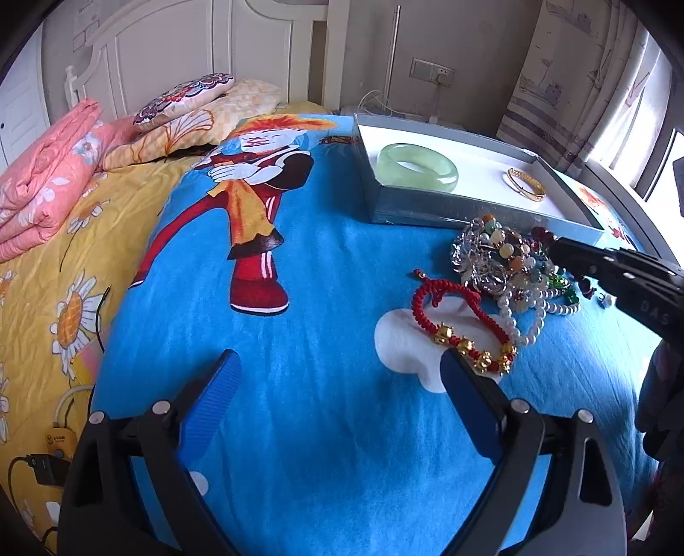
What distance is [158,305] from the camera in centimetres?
13.0

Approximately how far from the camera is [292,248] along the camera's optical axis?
6.49 inches

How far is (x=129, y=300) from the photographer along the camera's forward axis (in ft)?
0.427

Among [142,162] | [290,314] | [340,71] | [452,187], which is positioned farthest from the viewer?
[340,71]

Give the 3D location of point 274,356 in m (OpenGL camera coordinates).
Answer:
(-0.032, -0.036, -0.121)

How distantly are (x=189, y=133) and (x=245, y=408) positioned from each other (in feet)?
2.395

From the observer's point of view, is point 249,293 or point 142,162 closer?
point 249,293

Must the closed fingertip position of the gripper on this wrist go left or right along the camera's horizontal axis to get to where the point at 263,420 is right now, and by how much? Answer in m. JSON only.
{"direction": "left", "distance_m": 0.034}

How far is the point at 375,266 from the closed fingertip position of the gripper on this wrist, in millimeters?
57

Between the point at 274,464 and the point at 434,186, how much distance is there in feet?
0.718

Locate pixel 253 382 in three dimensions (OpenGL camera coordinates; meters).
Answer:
(-0.041, -0.047, -0.112)

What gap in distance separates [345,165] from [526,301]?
19.5 cm

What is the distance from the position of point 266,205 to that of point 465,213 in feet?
0.490

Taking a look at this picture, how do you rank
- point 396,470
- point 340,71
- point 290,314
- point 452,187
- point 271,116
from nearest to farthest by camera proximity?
point 396,470
point 290,314
point 452,187
point 271,116
point 340,71

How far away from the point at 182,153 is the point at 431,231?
2.380 ft

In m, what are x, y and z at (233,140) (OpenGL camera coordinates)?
(-0.130, 0.170, -0.267)

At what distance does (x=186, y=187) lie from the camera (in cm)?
20.6

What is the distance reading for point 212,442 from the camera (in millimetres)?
91

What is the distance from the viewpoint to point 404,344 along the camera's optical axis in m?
0.130

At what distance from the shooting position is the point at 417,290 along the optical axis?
138mm

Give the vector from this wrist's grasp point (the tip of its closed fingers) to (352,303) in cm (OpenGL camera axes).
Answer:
(0.6, 2.3, -1.3)

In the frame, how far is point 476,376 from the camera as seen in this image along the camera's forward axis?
0.084m

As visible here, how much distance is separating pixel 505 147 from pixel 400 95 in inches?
30.54

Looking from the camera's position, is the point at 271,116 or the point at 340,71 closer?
the point at 271,116

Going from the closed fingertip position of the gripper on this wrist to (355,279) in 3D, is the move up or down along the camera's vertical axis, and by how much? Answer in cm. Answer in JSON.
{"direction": "up", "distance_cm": 3.6}

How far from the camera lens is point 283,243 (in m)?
0.166

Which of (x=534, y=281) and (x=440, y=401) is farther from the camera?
(x=534, y=281)
